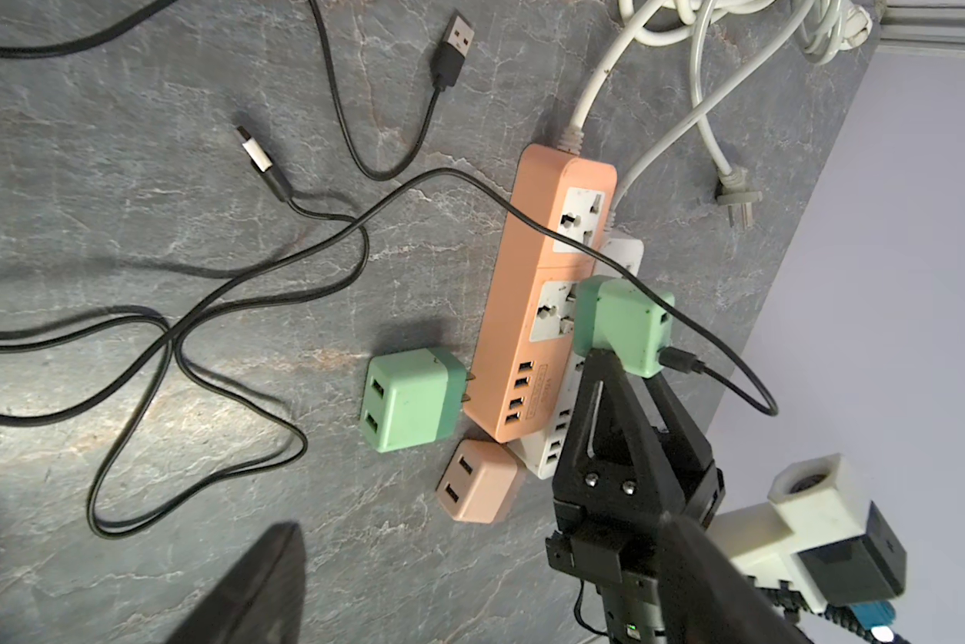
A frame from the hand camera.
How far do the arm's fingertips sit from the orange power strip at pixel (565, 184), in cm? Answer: About 19.6 cm.
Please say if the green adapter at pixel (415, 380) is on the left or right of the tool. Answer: Left.
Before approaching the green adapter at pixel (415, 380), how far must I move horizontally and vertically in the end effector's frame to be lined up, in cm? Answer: 2.7 cm left and 7.6 cm down.
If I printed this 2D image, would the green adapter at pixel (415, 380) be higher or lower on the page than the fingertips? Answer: Higher.
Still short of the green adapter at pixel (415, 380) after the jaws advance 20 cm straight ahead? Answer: No.
